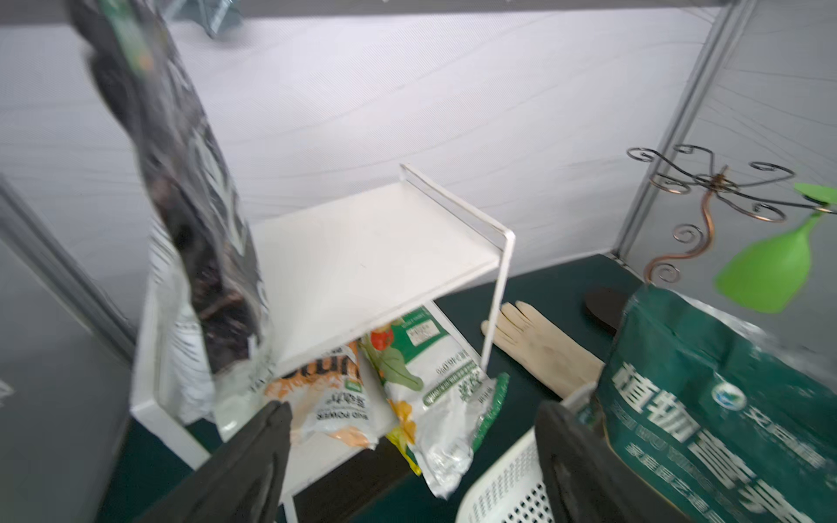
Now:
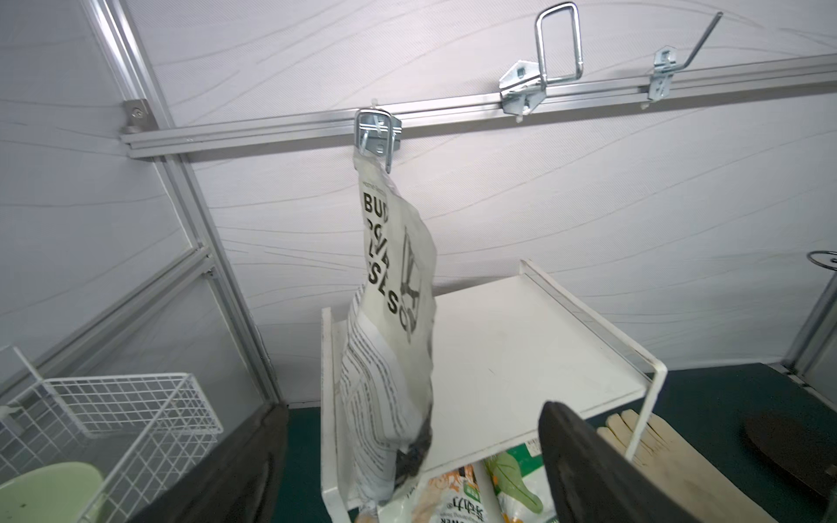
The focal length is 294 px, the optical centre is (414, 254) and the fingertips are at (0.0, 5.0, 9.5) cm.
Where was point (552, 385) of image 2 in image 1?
[419, 269]
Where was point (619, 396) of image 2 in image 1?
[476, 267]
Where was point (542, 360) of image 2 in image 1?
[412, 250]
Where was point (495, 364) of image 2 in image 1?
[367, 260]
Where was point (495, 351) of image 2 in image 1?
[368, 249]
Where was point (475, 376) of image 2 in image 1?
[344, 272]
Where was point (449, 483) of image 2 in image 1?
[329, 383]
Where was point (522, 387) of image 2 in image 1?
[390, 275]
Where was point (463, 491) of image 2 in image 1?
[343, 387]
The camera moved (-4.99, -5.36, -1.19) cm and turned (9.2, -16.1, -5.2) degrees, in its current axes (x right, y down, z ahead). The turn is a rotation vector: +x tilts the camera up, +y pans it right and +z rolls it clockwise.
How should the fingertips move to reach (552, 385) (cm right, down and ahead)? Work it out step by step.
Match in image 1: (419, 269)
Lens distortion: small, but non-square pixels can throw off triangulation
Estimated depth ≈ 27.3 cm
Right of the camera ≈ 12.9 cm
Down from the camera ≈ 11.5 cm
From the fingertips = (right, down, depth) − fingertips = (12.9, 11.5, 27.3) − (0.0, 5.0, 9.5) = (12.9, 6.5, 17.8) cm
Between the fingers? no
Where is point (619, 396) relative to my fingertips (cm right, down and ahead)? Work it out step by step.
Match in image 1: (476, 267)
Lens distortion: small, but non-square pixels can throw off triangulation
Estimated depth ≈ 26.0 cm
Right of the camera ≈ 18.3 cm
Down from the camera ≈ 11.9 cm
From the fingertips = (right, down, depth) − fingertips = (18.3, 11.9, 26.0) − (0.0, 5.0, 9.5) = (18.3, 6.9, 16.5) cm
Between the fingers? no
